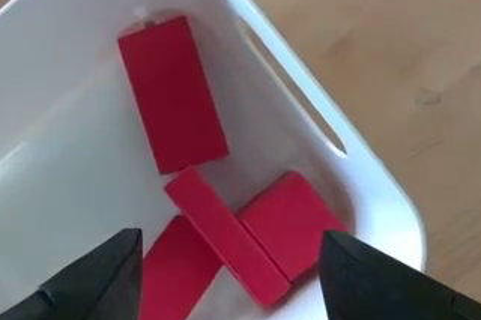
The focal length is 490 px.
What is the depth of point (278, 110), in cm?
21.5
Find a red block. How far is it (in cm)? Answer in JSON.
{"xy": [158, 51], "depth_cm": 20.3}
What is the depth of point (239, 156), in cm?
21.7
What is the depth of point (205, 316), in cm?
22.1
